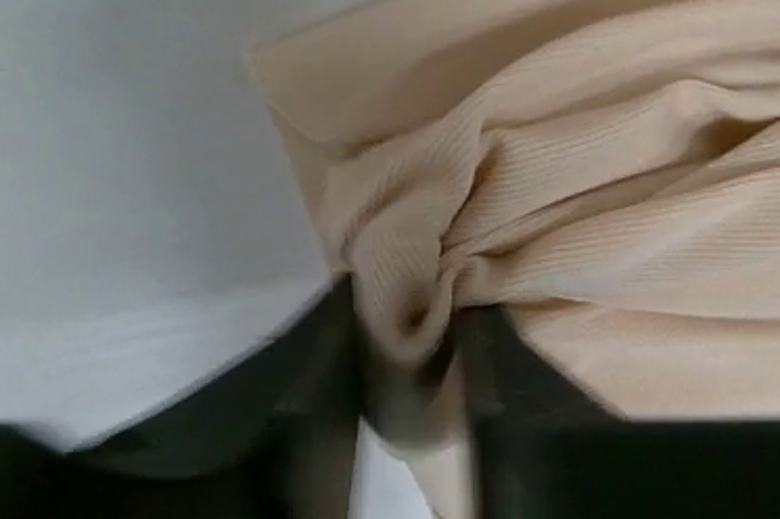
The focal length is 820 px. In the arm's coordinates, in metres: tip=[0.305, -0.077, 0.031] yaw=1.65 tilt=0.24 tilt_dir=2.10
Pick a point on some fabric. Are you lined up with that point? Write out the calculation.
Fabric: at (772, 139)
Going straight down, the gripper lands at: (394, 215)
Offset right in the picture ≈ 0.064 m
Offset up in the picture ≈ 0.024 m
Picture right, in the arm's axes = (cos(yaw), sin(yaw)) = (cos(1.65), sin(1.65)) = (-0.079, 0.997)
Picture up, in the arm's axes = (-sin(yaw), cos(yaw)) = (-0.997, -0.079)
Move = offset right * picture right + offset up * picture up = 0.064 * (-0.079, 0.997) + 0.024 * (-0.997, -0.079) = (-0.029, 0.062) m
New position = tip + move = (0.305, -0.077) + (-0.029, 0.062) = (0.276, -0.015) m
Distance to move = sqrt((-0.029)^2 + 0.062^2) = 0.068 m
Lined up (within 0.02 m)? 0.068 >= 0.02, so no
